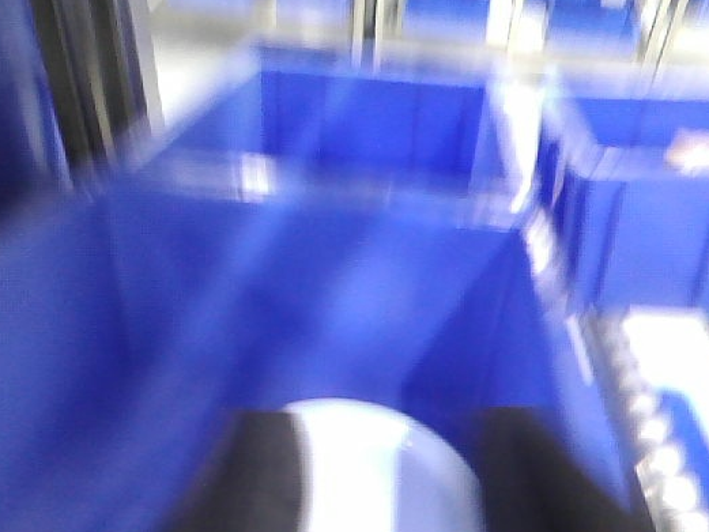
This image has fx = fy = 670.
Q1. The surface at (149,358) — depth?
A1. 58.6 cm.

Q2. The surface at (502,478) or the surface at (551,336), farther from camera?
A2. The surface at (551,336).

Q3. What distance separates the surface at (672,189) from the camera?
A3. 63.3 cm.

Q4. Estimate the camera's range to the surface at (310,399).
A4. 58.9 cm.

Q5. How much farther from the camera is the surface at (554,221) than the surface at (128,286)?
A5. 15.3 cm.

